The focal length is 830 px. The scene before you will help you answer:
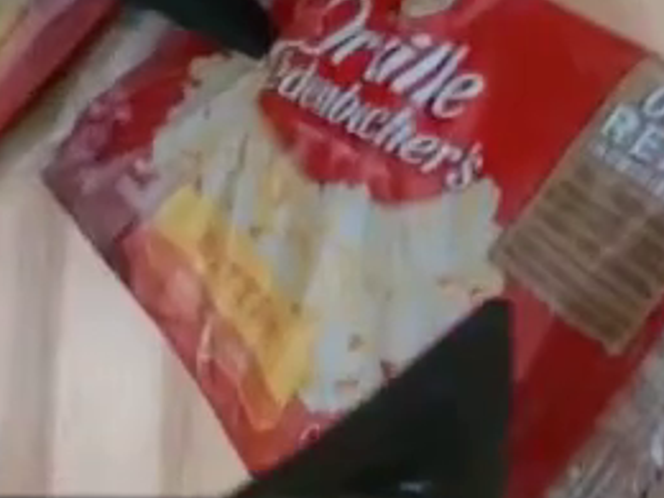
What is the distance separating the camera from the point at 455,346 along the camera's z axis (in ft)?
0.289

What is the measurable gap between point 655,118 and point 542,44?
0.086 ft

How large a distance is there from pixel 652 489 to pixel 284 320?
7.3cm

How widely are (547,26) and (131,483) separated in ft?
0.445

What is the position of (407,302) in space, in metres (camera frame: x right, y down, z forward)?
(0.014, 0.009, 0.144)

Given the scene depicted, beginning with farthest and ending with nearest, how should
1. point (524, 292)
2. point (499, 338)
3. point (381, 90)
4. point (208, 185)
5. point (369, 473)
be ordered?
point (208, 185), point (381, 90), point (524, 292), point (499, 338), point (369, 473)

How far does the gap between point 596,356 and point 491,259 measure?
0.024 metres

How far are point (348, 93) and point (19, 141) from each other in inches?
5.20

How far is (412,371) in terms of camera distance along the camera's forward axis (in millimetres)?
83

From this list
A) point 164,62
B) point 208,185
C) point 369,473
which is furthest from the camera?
point 164,62

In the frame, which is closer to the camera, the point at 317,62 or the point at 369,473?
the point at 369,473

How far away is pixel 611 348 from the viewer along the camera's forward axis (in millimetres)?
120

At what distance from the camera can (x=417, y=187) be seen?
148mm

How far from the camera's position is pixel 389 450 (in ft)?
0.219

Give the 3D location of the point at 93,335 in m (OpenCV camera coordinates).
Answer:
(-0.055, 0.020, 0.220)

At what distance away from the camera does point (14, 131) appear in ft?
0.865

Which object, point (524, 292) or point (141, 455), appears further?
point (141, 455)

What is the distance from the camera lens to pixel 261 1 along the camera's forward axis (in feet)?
0.618

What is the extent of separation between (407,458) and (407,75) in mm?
103

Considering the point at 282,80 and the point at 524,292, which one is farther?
the point at 282,80

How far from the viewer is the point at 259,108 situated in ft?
0.592

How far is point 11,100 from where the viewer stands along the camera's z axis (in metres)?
0.254

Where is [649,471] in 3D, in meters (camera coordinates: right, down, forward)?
(0.048, 0.034, 0.119)
